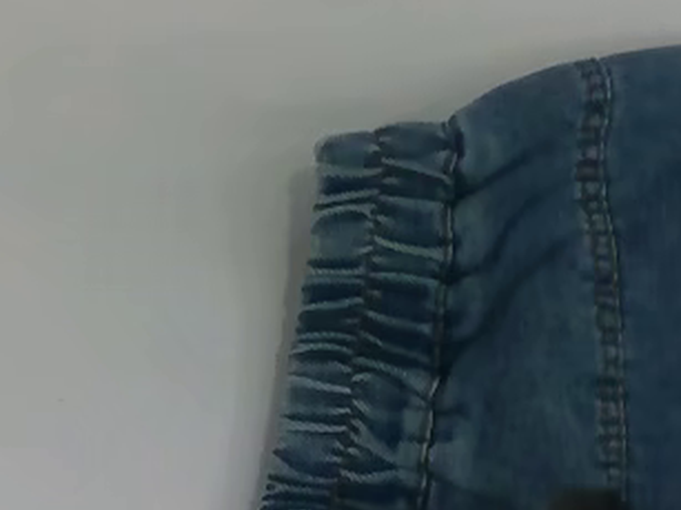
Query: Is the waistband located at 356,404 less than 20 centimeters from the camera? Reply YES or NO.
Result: NO
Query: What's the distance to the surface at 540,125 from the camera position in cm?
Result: 40.0 centimeters
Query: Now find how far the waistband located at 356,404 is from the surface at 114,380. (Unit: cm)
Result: 6.6 centimeters
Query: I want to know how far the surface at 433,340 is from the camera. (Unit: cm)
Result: 37.1 centimeters
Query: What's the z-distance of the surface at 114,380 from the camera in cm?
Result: 36.9 centimeters
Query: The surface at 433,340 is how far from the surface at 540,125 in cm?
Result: 7.6 centimeters
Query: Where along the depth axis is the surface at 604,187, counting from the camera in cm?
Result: 40.4 centimeters
